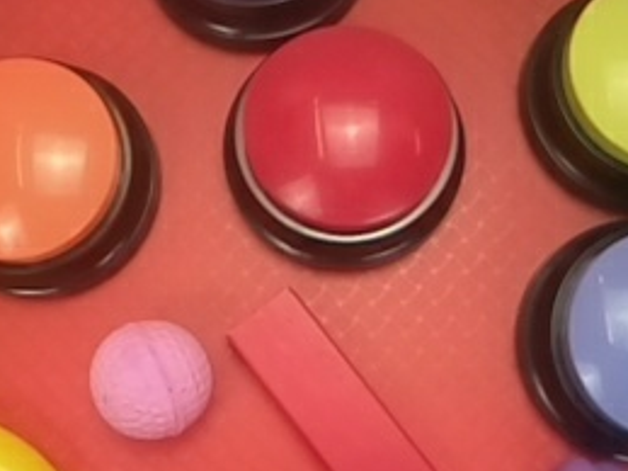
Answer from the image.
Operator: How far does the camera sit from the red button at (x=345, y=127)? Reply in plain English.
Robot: Close to 26.7 centimeters.
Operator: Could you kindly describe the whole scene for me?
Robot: Several large domed buttons with black bases sit on a reddish surface, including red, orange, yellow-green and blue ones, some cut off by the edges of the view. A textured pink ball and a flat red strip lie below the red button. Light reflects off the shiny button tops, and part of something yellow shows in the bottom left corner.
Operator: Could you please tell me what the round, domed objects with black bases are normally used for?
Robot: Being pressed as push buttons
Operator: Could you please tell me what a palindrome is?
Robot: A palindrome is a word or phrase that reads the same forwards and backwards, such as "level".
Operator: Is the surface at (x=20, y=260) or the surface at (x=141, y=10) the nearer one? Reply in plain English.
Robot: the surface at (x=20, y=260)
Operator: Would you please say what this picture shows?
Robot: It shows several colourful domed buttons on a reddish surface, along with a textured pink ball and a flat red strip.
